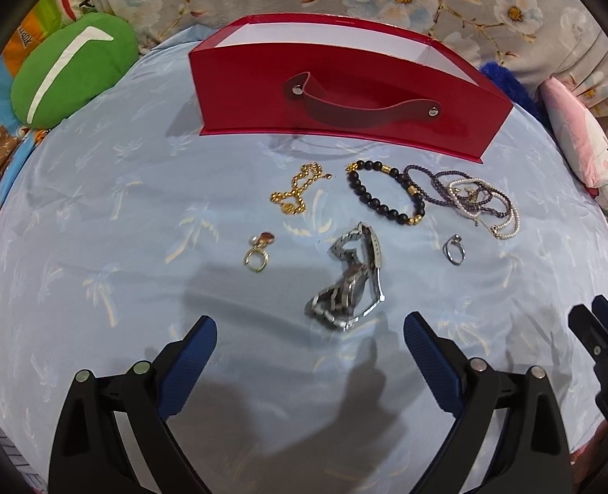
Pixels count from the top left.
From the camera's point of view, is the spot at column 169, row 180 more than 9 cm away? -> yes
